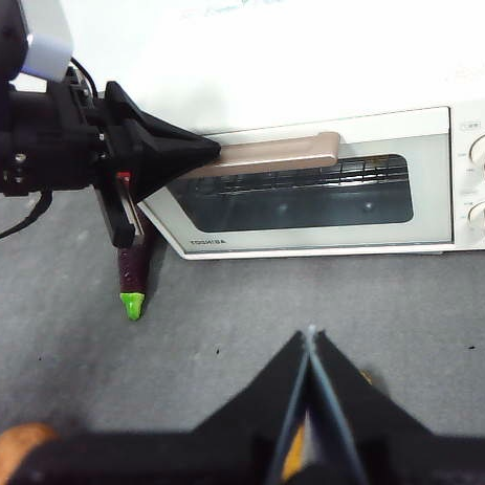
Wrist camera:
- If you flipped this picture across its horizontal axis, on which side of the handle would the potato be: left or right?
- left
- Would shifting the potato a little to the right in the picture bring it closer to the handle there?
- yes
